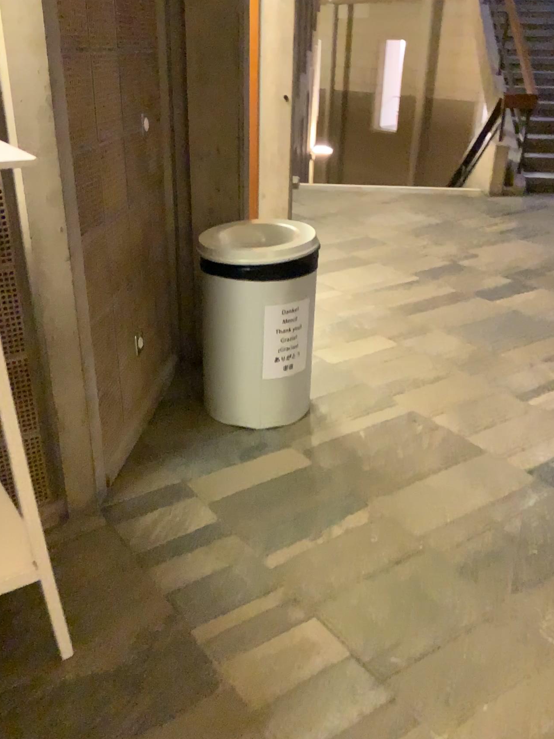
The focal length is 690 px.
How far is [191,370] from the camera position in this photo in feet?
10.4

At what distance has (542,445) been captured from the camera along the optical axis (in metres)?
2.65

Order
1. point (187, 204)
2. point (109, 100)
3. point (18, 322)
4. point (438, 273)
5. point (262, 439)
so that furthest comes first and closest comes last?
point (438, 273) → point (187, 204) → point (262, 439) → point (109, 100) → point (18, 322)

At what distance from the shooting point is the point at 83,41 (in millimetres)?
1918

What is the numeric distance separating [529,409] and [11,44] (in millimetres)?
2307

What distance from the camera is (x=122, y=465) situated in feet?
8.06

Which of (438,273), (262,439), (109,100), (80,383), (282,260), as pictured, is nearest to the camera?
(80,383)

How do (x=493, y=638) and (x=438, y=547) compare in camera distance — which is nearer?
(x=493, y=638)

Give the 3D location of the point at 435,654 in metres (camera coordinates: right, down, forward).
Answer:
(0.39, 0.71, 1.71)

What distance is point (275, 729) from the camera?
151 cm

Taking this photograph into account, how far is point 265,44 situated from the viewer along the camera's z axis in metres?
3.96

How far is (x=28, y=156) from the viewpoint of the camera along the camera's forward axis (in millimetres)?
1303

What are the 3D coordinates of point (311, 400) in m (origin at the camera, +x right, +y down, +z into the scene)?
(0.15, 0.13, 2.94)

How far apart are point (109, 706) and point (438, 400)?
190 centimetres

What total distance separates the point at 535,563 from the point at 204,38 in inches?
85.9

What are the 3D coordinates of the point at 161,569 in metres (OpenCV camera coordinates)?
(-0.33, 0.57, 1.96)

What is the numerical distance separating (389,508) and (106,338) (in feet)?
3.58

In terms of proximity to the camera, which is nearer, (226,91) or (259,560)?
(259,560)

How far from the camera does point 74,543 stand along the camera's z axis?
2.06 m

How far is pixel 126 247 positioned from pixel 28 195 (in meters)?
0.63

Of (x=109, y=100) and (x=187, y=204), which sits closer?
(x=109, y=100)

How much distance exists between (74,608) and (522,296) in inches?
131

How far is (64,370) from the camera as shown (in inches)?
77.9
